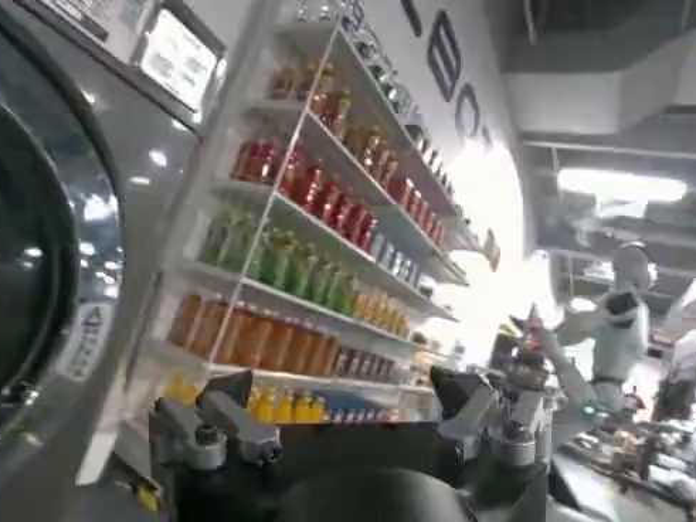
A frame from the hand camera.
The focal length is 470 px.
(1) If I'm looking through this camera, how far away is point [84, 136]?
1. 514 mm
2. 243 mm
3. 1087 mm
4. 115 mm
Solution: 1
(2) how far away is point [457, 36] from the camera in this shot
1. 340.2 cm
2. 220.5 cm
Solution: 1
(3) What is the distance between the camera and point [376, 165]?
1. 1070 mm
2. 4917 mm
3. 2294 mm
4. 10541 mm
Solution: 3
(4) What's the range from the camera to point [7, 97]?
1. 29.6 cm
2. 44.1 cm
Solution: 2
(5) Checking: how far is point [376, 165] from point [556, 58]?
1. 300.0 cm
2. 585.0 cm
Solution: 1
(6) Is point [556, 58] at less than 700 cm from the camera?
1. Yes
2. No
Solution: 1
